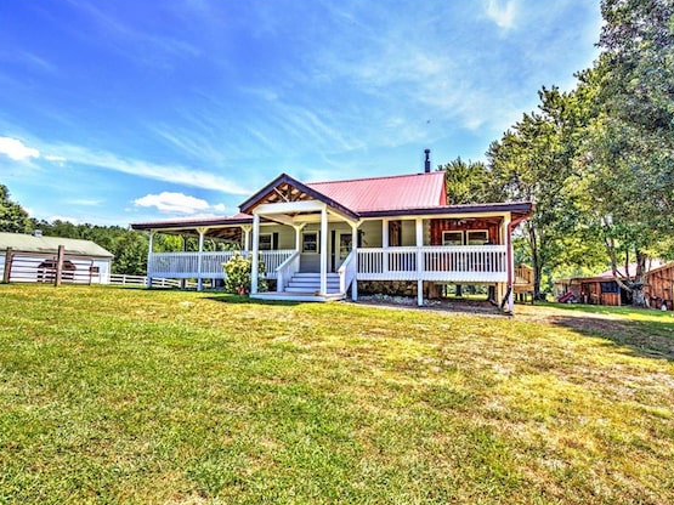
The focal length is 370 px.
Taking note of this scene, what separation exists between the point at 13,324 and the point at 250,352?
392 centimetres

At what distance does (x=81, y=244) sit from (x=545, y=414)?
128 feet

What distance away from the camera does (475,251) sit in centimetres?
1142

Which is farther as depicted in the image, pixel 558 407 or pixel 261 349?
pixel 261 349

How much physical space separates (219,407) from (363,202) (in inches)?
502

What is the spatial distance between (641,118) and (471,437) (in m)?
11.7

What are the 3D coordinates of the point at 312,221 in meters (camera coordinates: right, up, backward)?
(-0.91, 1.21, -14.40)

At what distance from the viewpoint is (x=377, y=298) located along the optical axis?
1326cm

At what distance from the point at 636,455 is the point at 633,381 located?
223cm

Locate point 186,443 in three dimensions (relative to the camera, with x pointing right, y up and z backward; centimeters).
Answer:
(-111, -142, -281)

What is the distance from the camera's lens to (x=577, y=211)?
2034 cm

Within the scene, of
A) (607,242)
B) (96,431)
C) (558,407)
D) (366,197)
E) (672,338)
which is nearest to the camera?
(96,431)

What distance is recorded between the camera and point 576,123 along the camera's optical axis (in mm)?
21753

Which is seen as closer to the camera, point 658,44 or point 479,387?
point 479,387

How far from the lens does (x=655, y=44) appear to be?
33.3 ft

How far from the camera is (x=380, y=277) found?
12.4 meters

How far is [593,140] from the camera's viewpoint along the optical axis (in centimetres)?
1152

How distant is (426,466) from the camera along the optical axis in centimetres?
262

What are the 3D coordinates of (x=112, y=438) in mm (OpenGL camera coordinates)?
(-1663, -1383, -2829)

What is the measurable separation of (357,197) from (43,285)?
12.4 m

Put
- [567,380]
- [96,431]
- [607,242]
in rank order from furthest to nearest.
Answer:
1. [607,242]
2. [567,380]
3. [96,431]

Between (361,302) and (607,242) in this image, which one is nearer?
(361,302)

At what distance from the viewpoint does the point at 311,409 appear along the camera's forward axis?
3.45m
